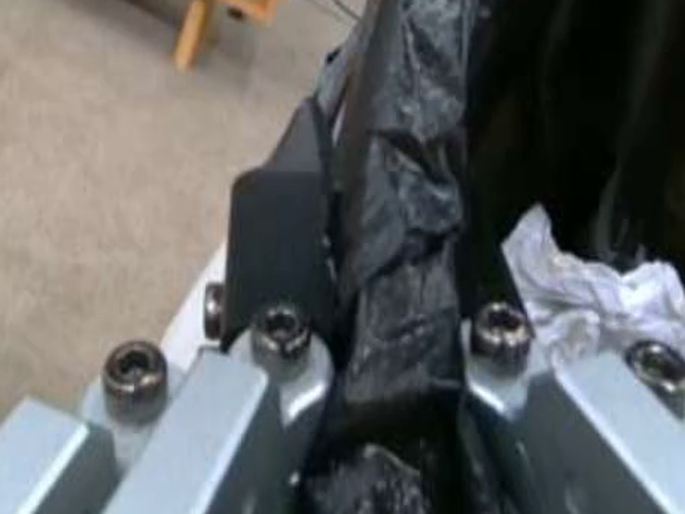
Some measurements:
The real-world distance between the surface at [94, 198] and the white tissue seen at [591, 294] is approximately 91.2 cm.
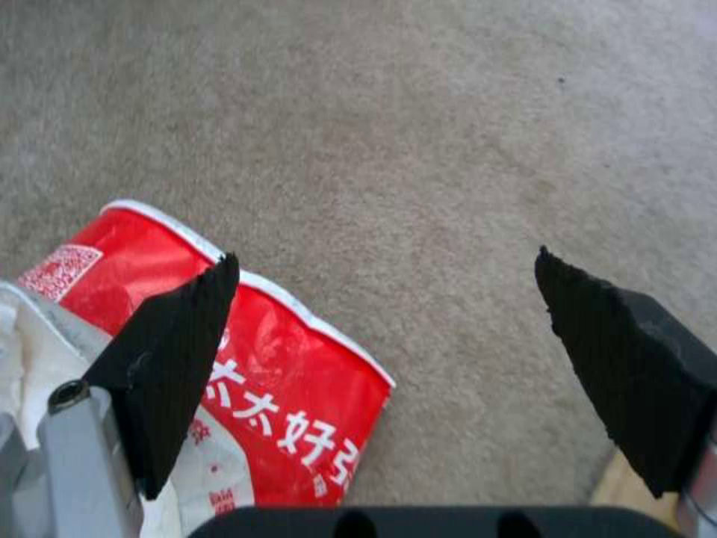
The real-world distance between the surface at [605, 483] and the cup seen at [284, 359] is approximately 17.2 cm.
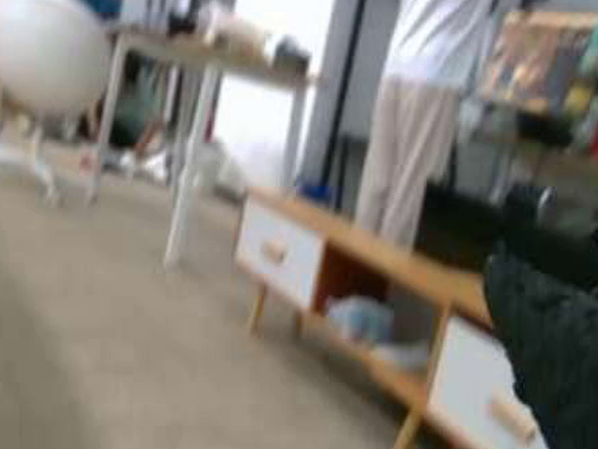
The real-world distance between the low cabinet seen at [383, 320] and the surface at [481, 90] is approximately 157.3 cm.
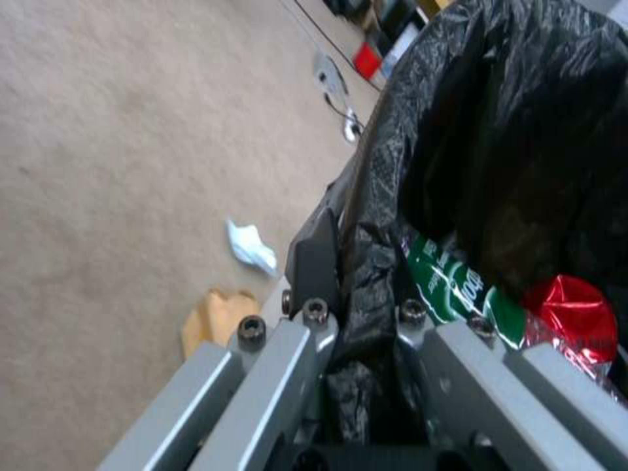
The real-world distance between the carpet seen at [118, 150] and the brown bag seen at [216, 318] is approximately 32.2 cm.
